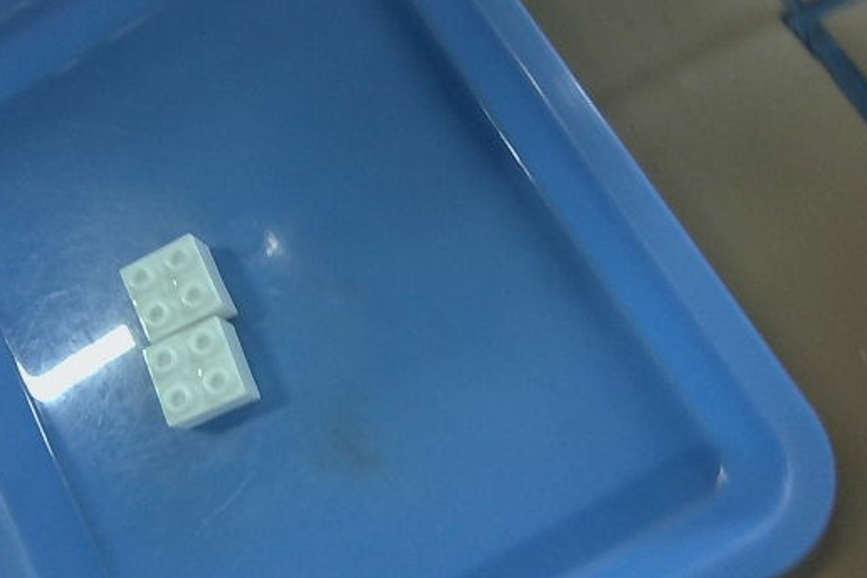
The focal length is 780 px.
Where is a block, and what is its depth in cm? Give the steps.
Pixel: (197, 367)
Edges: (181, 331), (218, 416)
Size in pixels = √((218 - 181)² + (416 - 331)²) = 93 px
Actual size ≈ 3.4 cm
Distance from the camera = focal length × actual size / size in pixels = 780 × 3.4 / 93 = 28.5 cm
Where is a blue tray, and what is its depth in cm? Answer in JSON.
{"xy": [526, 417], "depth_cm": 28.3}
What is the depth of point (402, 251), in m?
0.302
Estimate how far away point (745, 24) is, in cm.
29.6
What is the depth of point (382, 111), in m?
0.314
